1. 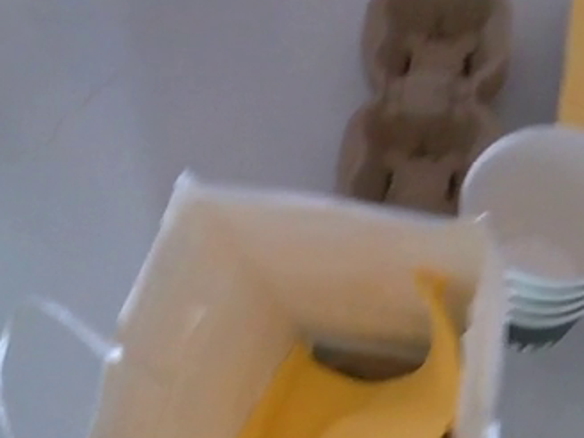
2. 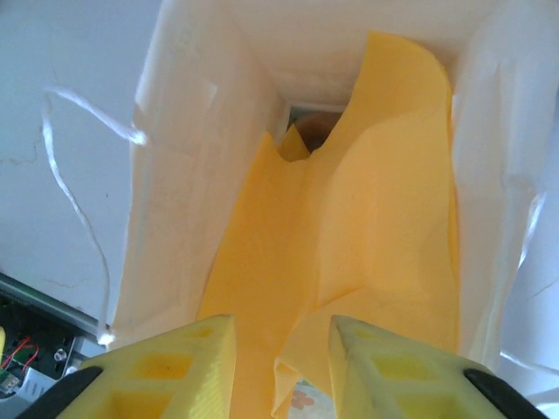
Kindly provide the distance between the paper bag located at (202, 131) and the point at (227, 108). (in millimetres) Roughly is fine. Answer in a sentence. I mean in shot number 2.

The distance from the paper bag located at (202, 131) to the point at (227, 108) is 30 mm.

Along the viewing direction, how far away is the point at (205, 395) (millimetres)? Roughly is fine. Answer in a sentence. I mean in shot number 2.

The distance between the lens and the point at (205, 395) is 62 mm.

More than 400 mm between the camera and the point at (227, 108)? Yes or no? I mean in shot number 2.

no

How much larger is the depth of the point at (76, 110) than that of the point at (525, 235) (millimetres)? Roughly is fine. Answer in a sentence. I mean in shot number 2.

How much farther the point at (76, 110) is than the point at (525, 235) from the camera: 314 mm.

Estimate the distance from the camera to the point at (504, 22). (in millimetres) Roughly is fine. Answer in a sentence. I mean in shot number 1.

Seen from the camera, the point at (504, 22) lies at a depth of 505 mm.

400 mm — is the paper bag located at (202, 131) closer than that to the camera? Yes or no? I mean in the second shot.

yes

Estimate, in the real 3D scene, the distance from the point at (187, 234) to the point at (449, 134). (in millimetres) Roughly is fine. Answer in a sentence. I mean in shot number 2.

As the crow flies, the point at (187, 234) to the point at (449, 134) is 130 mm.

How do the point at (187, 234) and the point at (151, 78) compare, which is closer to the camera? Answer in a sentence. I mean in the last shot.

Out of the point at (187, 234) and the point at (151, 78), closest to the camera is the point at (151, 78).

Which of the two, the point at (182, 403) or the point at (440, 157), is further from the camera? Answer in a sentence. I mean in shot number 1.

In terms of distance to the camera, between the point at (182, 403) and the point at (440, 157) the larger belongs to the point at (440, 157).

